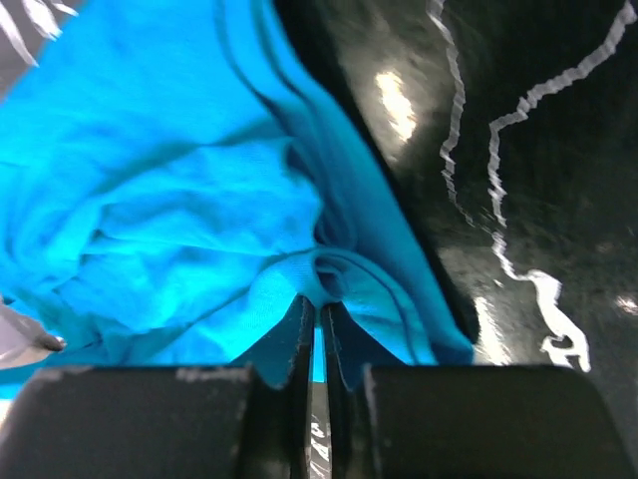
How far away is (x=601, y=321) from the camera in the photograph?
0.12 m

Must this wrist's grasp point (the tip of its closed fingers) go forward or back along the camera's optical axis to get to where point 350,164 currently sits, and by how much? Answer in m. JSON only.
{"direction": "back", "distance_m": 0.030}

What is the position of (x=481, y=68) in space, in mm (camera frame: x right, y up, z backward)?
(36, 40, -88)

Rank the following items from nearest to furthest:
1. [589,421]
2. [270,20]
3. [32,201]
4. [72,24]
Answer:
[589,421] → [270,20] → [72,24] → [32,201]

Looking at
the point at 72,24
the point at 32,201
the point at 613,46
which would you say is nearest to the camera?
the point at 613,46

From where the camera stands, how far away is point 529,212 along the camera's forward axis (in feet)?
0.34

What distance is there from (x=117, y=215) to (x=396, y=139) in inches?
5.91

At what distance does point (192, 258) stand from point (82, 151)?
0.07 meters

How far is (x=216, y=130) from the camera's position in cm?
13.3

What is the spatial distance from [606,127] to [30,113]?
211mm

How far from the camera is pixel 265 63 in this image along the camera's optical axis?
0.11m

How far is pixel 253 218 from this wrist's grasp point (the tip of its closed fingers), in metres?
0.04

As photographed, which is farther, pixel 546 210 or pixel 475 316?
pixel 475 316

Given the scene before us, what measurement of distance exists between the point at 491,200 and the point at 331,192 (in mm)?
49

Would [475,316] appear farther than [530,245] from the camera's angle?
Yes

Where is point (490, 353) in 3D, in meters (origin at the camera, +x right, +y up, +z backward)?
(0.064, -0.042, -0.147)

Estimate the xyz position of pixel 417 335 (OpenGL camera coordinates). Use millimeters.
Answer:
(36, -35, -148)

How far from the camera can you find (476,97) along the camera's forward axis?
0.09 meters

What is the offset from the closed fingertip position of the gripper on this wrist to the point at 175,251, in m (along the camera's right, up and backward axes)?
(-0.075, 0.015, -0.054)

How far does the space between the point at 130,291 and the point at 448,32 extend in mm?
253

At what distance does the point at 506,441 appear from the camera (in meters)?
0.03

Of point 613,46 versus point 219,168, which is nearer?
point 613,46

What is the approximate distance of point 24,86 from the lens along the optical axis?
0.16m

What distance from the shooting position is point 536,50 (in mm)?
81

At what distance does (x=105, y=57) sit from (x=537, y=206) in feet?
0.47

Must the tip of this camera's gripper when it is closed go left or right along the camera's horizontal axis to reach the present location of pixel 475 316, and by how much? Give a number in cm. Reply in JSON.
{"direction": "right", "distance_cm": 5.6}

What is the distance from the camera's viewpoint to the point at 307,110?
0.371 ft
